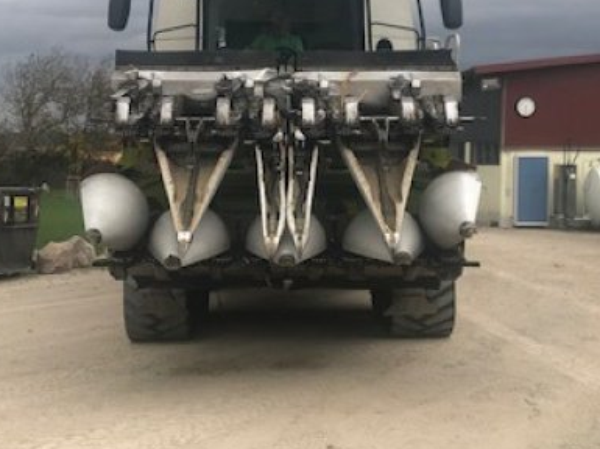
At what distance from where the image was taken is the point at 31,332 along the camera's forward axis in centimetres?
1050

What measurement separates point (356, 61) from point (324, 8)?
1.99 m

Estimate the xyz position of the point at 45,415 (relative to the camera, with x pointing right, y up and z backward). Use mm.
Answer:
(-1685, -1265, -6821)

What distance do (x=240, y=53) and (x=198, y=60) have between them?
1.03 feet

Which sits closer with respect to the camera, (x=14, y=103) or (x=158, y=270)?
(x=158, y=270)

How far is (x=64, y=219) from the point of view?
92.9ft

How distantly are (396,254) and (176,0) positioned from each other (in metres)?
3.84

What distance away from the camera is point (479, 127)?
32.3 metres

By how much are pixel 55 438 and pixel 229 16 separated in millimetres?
4262

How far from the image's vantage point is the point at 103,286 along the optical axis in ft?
49.2

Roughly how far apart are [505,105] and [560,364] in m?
24.1

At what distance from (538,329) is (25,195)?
31.1 ft

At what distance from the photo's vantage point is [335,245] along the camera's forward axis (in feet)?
24.3

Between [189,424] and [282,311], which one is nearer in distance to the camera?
[189,424]

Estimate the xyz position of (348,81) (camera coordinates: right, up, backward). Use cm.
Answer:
(33, 97, -695)

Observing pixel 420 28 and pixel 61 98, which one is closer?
pixel 420 28

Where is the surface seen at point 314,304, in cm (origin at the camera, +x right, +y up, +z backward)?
(16, -92, -1176)

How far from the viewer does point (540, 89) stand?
31.6m

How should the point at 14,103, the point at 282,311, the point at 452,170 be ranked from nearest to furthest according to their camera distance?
1. the point at 452,170
2. the point at 282,311
3. the point at 14,103

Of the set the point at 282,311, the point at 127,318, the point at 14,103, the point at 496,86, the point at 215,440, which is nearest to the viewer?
the point at 215,440

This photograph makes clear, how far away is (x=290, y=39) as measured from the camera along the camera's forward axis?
887cm

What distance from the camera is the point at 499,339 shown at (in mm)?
9580

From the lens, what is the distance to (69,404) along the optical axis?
710cm
